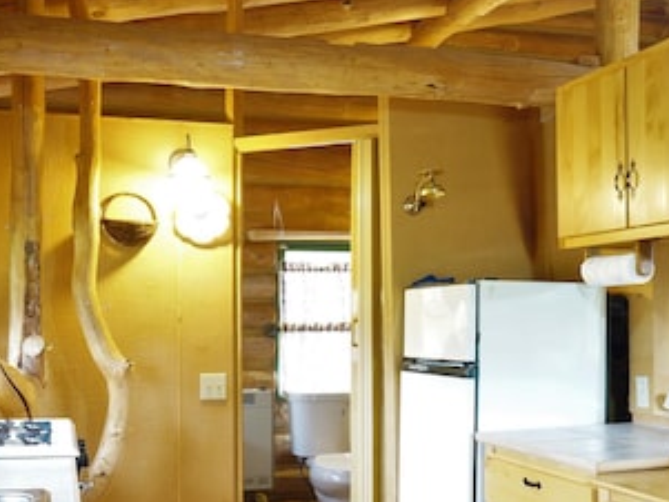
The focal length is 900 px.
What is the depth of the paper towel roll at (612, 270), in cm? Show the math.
Opposite edges: (579, 273), (655, 268)
Physical size ≈ 27.5 cm
Size in pixels = √((655 − 579)² + (273 − 268)²) = 76 px
Depth = focal length × physical size ÷ size in pixels = 900 × 27.5 ÷ 76 = 325.7 cm
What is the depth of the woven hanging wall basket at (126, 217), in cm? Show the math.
Opposite edges: (100, 220), (158, 220)
Physical size ≈ 26.2 cm
Size in pixels = 158 − 100 = 58 px
Depth = focal length × physical size ÷ size in pixels = 900 × 26.2 ÷ 58 = 406.6 cm
